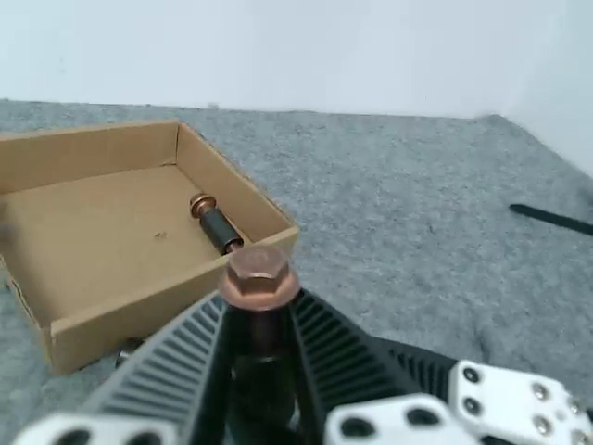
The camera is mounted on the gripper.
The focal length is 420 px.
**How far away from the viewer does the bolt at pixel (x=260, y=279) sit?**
10.9 centimetres

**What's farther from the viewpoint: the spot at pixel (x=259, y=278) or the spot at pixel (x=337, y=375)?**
the spot at pixel (x=259, y=278)

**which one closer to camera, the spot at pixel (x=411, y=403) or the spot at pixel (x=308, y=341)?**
the spot at pixel (x=411, y=403)

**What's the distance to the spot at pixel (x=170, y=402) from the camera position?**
7.9 centimetres

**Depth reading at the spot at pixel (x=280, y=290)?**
11.2 centimetres

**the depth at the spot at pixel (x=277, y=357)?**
11.7 centimetres

